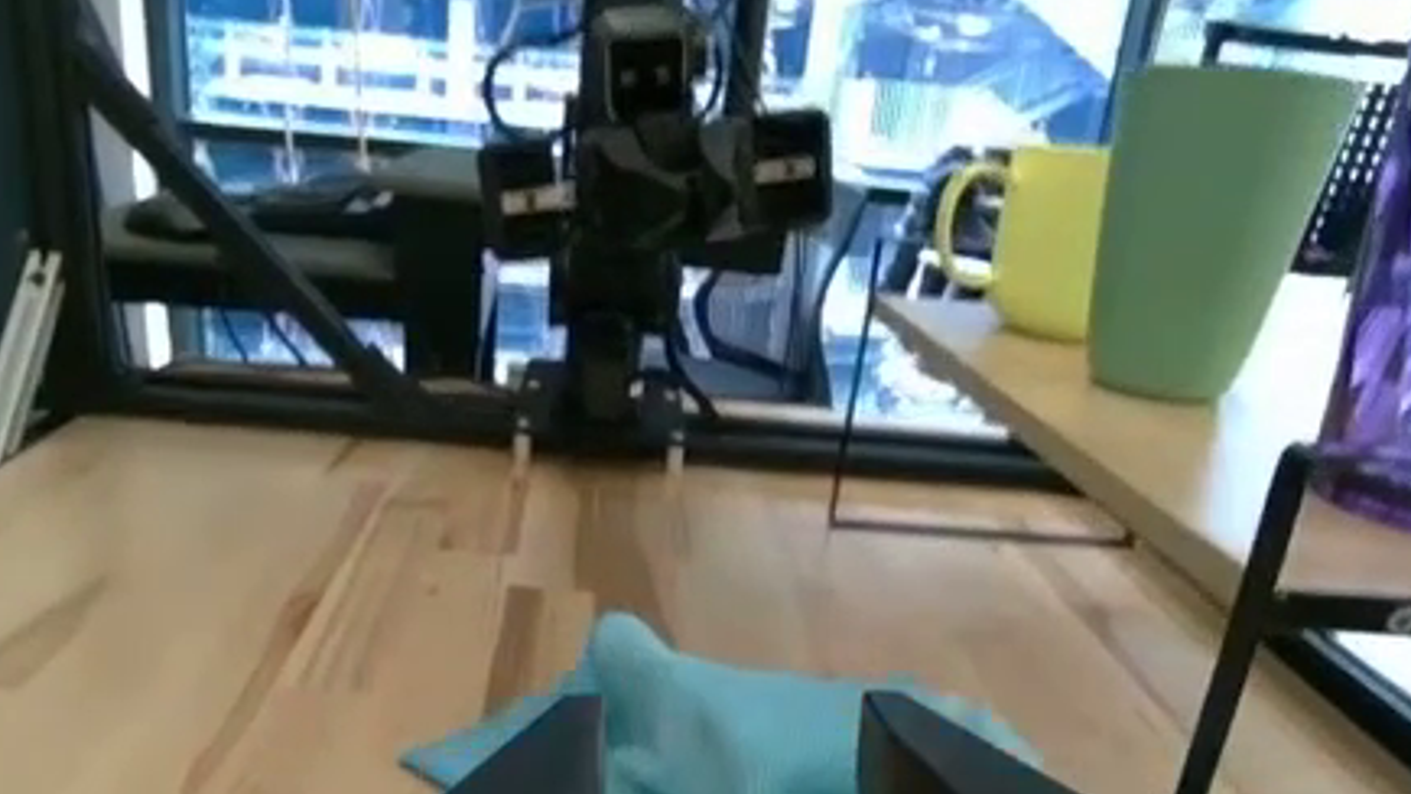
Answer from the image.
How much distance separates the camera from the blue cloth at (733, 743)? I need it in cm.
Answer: Relative to the camera, the blue cloth at (733, 743) sits at a depth of 33.1 centimeters.
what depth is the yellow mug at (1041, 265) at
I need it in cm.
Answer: The range from the camera to the yellow mug at (1041, 265) is 53.1 centimeters.
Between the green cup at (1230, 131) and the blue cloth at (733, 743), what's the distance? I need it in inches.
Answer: The segment joining the green cup at (1230, 131) and the blue cloth at (733, 743) has a length of 11.3 inches.
